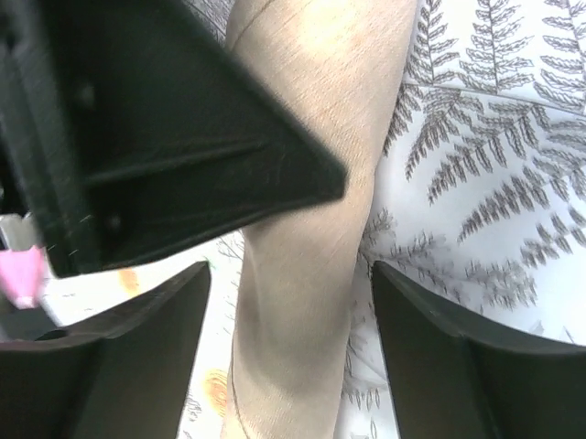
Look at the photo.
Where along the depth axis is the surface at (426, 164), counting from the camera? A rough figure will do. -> approximately 0.14 meters
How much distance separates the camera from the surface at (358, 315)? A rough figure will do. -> approximately 0.16 meters
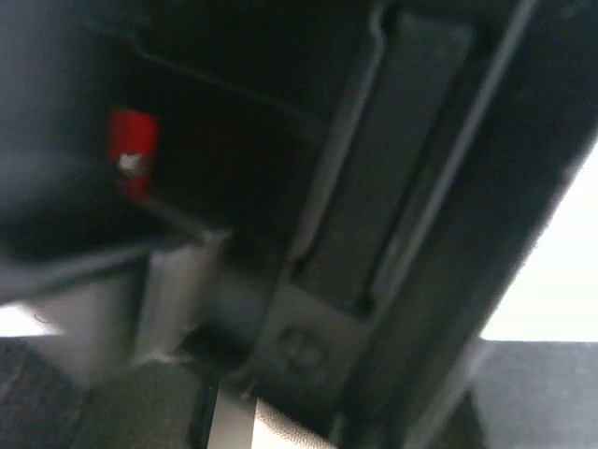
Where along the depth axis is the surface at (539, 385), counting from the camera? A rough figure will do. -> approximately 0.03 meters
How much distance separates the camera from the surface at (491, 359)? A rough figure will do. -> approximately 0.03 meters
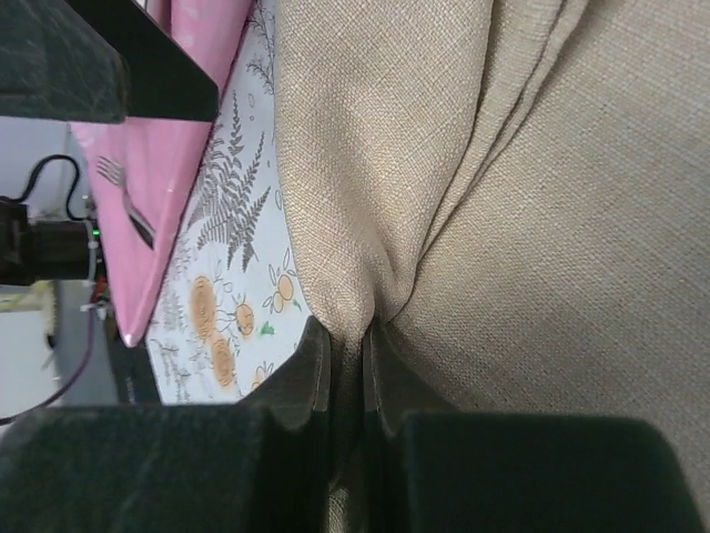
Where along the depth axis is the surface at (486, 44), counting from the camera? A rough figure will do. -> approximately 0.11 meters
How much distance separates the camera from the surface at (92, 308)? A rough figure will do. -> approximately 0.52 meters
